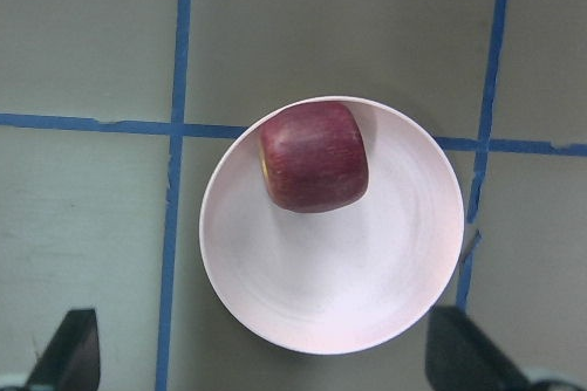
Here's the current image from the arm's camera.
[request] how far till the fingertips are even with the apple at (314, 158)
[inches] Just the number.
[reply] 7.8
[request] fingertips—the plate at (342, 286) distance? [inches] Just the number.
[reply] 11.6
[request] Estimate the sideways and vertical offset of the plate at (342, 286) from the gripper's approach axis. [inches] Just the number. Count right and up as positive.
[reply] [3.1, -3.8]
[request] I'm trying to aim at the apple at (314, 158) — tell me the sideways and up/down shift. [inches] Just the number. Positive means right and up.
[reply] [1.7, 0.7]
